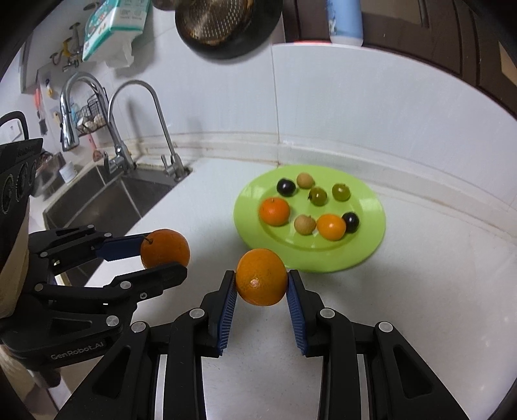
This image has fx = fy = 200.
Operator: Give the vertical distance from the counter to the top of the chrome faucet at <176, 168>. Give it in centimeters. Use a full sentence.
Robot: Measured up from the counter, the highest point of the chrome faucet at <176, 168> is at 19.6 cm.
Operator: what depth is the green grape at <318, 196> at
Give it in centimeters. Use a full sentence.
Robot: Relative to the camera, the green grape at <318, 196> sits at a depth of 28.1 cm.
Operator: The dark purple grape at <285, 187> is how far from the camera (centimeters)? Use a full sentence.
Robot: The range from the camera to the dark purple grape at <285, 187> is 30.1 cm.
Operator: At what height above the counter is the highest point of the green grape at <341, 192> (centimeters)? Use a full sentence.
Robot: Measured up from the counter, the highest point of the green grape at <341, 192> is at 2.9 cm.
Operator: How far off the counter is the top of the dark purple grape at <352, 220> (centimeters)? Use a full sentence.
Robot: The top of the dark purple grape at <352, 220> is 3.2 cm above the counter.
